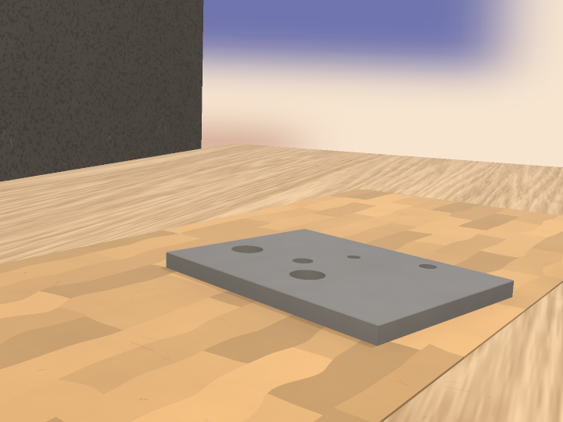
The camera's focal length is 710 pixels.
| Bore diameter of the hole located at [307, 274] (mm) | 21 |
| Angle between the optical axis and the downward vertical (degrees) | 79 |
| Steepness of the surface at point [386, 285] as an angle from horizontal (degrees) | 0 |
